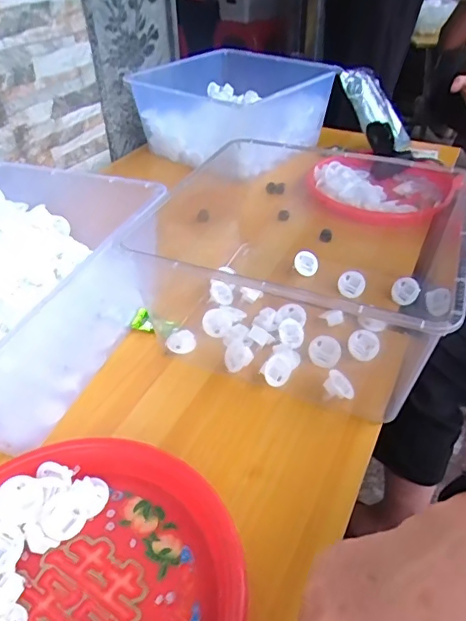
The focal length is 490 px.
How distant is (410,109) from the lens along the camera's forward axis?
1697 millimetres

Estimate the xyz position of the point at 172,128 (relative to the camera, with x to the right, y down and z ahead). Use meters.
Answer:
(-0.108, -0.325, 0.865)

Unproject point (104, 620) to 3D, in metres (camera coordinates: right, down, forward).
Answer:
(-0.087, 0.211, 0.330)

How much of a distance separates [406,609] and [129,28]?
0.908 metres

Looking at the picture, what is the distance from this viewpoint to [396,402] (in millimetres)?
443

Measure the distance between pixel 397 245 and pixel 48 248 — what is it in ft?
1.575

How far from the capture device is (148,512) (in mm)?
386

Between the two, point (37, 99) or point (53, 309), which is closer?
point (53, 309)

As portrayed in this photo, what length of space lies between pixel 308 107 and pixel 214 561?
0.724 meters

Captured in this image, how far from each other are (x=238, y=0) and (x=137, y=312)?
1.561m

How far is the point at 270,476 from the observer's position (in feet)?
1.338

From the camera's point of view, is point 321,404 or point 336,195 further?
point 336,195

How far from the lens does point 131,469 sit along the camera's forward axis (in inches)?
15.87

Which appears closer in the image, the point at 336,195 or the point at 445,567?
the point at 445,567

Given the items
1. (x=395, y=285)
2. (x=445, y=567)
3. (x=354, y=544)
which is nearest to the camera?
(x=445, y=567)

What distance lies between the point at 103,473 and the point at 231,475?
4.24 inches

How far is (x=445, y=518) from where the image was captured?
22.1 centimetres

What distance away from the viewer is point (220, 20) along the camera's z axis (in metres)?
1.786

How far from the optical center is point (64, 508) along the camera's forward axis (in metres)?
0.374

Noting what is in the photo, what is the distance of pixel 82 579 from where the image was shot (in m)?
0.349

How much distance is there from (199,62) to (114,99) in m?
0.181

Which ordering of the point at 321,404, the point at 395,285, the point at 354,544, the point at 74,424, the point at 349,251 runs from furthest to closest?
the point at 349,251 > the point at 395,285 > the point at 321,404 > the point at 74,424 > the point at 354,544

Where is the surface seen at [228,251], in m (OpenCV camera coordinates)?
(-0.006, -0.084, 0.686)
